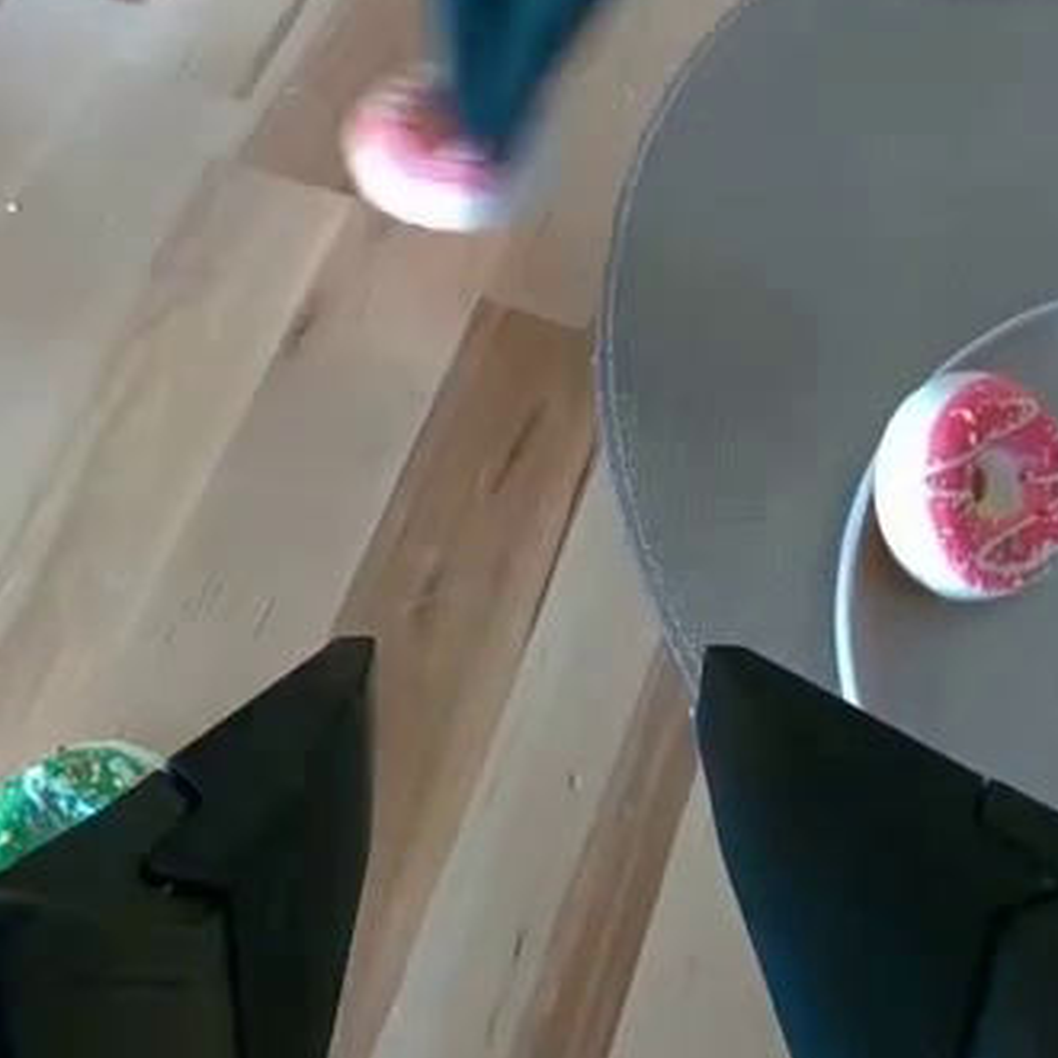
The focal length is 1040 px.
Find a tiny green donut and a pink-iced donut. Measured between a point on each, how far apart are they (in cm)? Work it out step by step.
Tiny green donut: at (68, 783), depth: about 22.2 cm
Pink-iced donut: at (976, 469), depth: about 22.8 cm
Difference across the image: about 20.9 cm
Depth difference = 22.8 - 22.2 = 0.6 cm
Distance = sqrt(difference across the image^2 + depth difference^2) = sqrt(20.9^2 + 0.6^2) = 20.9 cm
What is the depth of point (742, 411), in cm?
26.8
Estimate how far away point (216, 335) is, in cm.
28.5
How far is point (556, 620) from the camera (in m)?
0.25
